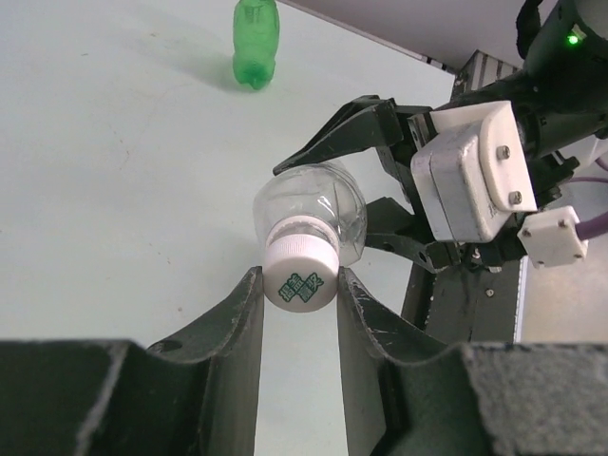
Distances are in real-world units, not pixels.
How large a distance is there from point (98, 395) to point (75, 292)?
1.432ft

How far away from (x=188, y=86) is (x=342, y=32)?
0.922 ft

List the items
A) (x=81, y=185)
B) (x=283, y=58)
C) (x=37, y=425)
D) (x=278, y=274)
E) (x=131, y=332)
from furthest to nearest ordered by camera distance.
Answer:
(x=283, y=58), (x=81, y=185), (x=131, y=332), (x=278, y=274), (x=37, y=425)

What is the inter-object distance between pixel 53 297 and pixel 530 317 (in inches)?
22.81

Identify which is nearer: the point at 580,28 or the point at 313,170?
the point at 580,28

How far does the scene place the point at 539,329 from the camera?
48.8 centimetres

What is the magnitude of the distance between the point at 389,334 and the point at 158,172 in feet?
1.471

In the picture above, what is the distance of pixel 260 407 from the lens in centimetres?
39.2

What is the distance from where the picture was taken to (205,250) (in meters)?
0.442

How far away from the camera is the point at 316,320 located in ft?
1.432

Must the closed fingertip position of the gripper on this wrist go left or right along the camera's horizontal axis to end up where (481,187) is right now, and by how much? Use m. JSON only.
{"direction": "right", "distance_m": 0.068}

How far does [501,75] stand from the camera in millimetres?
655

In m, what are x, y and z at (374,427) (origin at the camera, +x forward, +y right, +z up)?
(0.067, 0.012, -0.036)

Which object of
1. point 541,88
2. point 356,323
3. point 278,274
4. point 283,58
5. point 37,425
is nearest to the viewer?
point 37,425

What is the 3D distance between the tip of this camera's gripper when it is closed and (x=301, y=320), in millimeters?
297

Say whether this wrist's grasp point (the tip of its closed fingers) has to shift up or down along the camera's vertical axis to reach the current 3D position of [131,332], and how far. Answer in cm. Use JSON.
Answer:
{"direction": "down", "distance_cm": 9.1}

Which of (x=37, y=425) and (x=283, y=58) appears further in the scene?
(x=283, y=58)

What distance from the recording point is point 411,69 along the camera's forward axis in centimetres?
62.2

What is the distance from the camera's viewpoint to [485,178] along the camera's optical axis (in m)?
0.141

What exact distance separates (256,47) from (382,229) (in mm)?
353

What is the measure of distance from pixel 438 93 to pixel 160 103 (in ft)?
1.431

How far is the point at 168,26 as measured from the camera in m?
0.556

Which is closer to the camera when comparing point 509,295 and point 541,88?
point 541,88

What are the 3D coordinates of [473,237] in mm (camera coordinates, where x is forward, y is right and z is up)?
(149, 67, -3)

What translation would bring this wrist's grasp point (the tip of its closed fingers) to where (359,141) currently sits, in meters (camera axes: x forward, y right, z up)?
(0.066, 0.032, 0.070)

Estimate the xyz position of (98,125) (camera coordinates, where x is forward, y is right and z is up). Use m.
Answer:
(0.475, -0.270, 0.135)

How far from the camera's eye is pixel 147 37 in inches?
21.32
